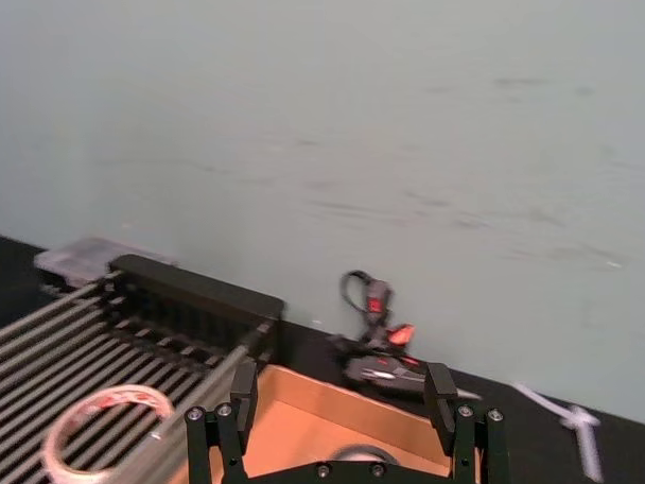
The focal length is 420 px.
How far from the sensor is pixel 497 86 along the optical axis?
0.32 m

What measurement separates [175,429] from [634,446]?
37.7 centimetres

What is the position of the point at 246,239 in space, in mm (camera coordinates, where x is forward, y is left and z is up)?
(489, 88, 3)

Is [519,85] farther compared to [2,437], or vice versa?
[2,437]

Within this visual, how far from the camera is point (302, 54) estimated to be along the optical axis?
1.242 feet

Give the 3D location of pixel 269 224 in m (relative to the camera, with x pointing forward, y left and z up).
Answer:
(0.466, 0.058, 0.019)

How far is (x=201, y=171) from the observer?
1.581 feet

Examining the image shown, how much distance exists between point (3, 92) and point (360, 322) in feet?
1.91

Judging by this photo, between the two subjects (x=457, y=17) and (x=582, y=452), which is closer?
(x=457, y=17)

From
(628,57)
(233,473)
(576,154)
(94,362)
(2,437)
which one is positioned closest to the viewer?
(233,473)

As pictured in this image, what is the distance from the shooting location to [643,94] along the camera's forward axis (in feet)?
0.93

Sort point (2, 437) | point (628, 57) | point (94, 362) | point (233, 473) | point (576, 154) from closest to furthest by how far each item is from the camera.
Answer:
point (233, 473) < point (628, 57) < point (576, 154) < point (2, 437) < point (94, 362)

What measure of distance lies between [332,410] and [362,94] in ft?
0.91

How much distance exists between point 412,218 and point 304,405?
7.82 inches

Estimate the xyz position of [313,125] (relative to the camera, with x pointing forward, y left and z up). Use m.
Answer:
(0.400, 0.009, 0.110)

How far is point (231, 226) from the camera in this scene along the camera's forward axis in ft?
1.61

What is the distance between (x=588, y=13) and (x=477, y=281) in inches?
8.68

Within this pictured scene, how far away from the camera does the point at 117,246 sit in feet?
1.90

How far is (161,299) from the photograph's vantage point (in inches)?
17.27

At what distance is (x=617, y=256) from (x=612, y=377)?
11.9cm

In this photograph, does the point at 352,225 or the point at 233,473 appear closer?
the point at 233,473

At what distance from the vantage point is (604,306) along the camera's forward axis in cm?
34.4

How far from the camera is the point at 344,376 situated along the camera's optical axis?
42.2cm
